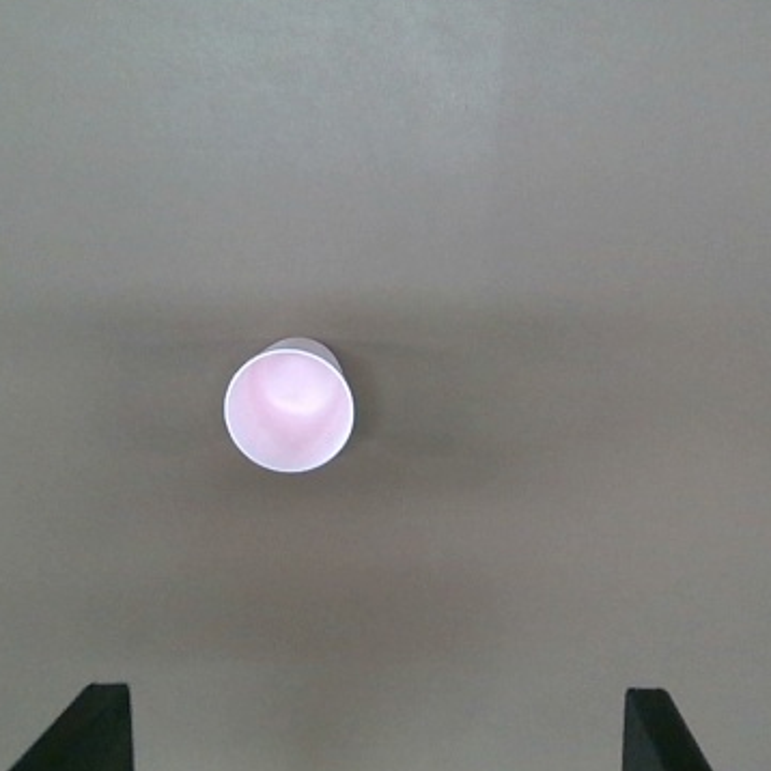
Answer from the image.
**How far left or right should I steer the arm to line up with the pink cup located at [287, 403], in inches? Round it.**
left: 4 inches

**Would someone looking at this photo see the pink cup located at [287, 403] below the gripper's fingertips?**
no

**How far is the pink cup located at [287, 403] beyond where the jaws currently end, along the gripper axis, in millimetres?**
approximately 404 millimetres

